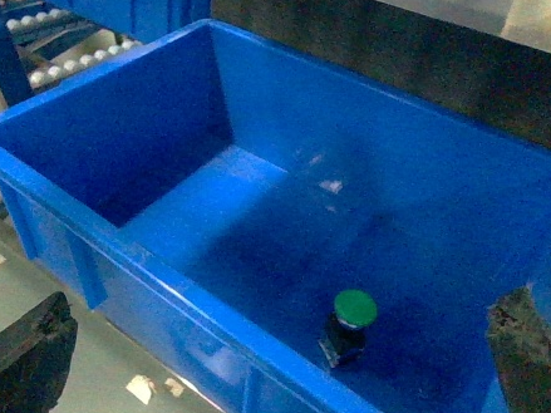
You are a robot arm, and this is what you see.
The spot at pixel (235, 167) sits 678 millimetres from the camera.
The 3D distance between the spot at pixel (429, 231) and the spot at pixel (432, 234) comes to 4 millimetres.
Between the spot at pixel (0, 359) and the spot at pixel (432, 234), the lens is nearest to the spot at pixel (0, 359).
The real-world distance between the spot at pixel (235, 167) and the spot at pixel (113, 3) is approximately 510 millimetres.
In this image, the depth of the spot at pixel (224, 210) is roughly 619 millimetres.
